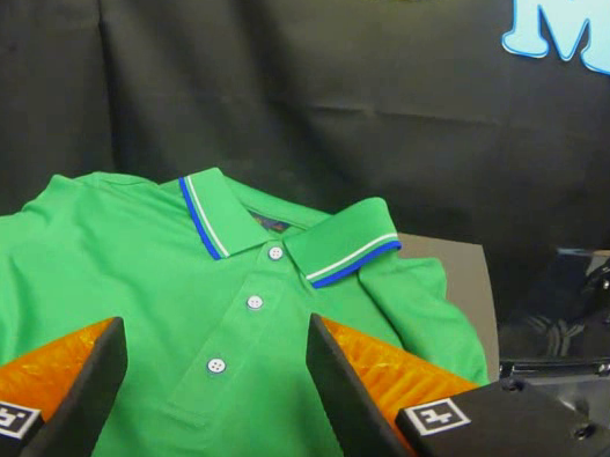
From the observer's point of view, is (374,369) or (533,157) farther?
(533,157)

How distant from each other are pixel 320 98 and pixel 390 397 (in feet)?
2.420

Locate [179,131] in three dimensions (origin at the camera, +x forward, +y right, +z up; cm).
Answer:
(77.5, -27.2, 24.5)

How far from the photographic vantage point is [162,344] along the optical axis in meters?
0.195

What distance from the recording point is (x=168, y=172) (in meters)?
0.837

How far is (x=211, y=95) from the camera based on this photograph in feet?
2.407

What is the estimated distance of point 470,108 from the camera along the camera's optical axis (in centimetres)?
71.5

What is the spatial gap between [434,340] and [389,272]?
0.071 metres

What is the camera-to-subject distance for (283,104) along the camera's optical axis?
757 mm

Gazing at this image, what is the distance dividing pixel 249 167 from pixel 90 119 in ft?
1.241

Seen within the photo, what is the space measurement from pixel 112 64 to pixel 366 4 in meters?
0.547

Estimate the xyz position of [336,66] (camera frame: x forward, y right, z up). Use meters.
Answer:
(0.699, 0.076, 0.367)

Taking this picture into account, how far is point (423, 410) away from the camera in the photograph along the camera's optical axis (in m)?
0.082

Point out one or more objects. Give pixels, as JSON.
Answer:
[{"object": "green shirt", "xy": [214, 324]}, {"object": "desk", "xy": [450, 264]}, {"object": "washing machine", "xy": [590, 324]}]

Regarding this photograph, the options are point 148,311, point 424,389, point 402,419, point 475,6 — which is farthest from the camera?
point 475,6

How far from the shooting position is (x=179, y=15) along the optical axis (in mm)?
607

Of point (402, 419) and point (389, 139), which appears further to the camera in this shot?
point (389, 139)

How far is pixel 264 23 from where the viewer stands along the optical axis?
0.643 m
